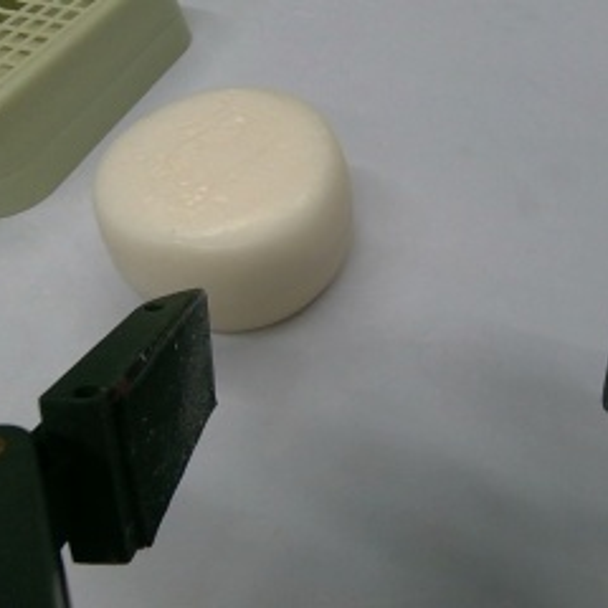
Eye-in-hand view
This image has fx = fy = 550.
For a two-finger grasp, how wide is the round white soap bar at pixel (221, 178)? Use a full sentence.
The breadth of the round white soap bar at pixel (221, 178) is about 61 millimeters.
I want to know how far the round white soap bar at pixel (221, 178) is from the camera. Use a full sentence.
The camera is separated from the round white soap bar at pixel (221, 178) by 133 millimeters.
